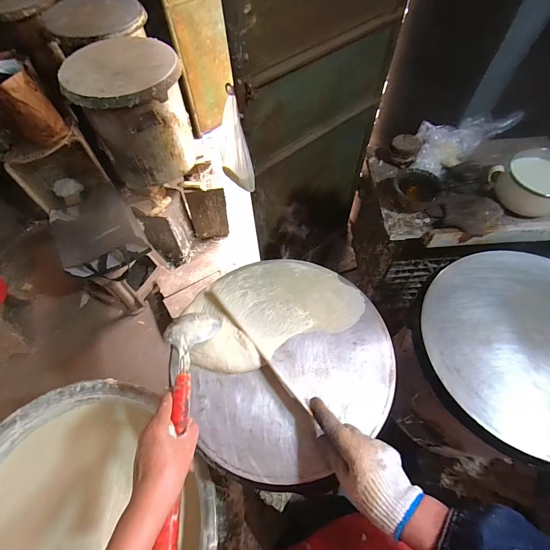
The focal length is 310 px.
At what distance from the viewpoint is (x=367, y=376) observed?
0.534 m

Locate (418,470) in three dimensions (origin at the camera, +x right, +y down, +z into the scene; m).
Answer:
(0.492, 0.669, 1.058)

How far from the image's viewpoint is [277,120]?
0.976 metres

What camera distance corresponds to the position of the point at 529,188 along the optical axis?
73.2 centimetres

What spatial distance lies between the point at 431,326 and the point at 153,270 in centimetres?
152.9

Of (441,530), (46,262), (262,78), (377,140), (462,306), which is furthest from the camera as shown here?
(46,262)

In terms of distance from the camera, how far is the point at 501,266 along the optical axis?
2.124 feet

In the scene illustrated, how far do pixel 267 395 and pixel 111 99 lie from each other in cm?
108.0

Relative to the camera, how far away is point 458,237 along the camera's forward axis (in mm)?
737

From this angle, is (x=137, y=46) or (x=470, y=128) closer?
(x=470, y=128)

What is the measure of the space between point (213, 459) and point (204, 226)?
4.990 ft

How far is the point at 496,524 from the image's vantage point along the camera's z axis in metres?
0.324

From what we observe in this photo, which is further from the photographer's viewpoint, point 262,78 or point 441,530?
point 262,78

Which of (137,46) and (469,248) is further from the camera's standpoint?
(137,46)

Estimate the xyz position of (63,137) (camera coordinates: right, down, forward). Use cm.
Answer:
(-105.3, -68.7, 154.1)

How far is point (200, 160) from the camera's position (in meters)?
1.527

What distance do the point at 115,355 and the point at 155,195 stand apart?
89.7cm

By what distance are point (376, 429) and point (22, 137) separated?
190.5 centimetres

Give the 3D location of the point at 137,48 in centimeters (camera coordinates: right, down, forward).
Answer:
(-52.9, -86.8, 118.8)

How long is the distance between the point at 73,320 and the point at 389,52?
198.0 centimetres

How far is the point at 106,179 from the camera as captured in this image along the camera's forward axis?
1.859m

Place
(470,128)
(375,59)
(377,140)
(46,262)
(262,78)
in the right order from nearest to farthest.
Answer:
(470,128)
(262,78)
(375,59)
(377,140)
(46,262)

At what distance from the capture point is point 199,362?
0.550 metres
